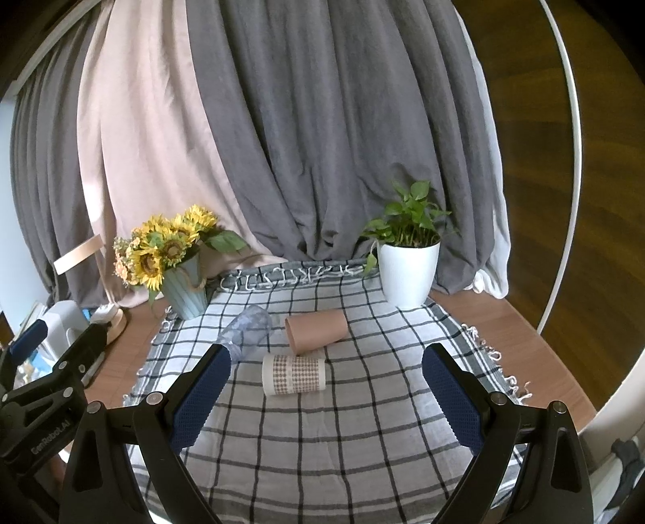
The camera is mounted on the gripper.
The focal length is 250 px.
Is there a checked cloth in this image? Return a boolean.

True

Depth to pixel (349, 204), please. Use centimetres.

Roughly 58.5 centimeters.

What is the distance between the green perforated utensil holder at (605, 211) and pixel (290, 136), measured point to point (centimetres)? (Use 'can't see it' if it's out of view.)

can't see it

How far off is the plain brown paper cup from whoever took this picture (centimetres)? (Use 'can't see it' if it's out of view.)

44.2 centimeters from the camera.

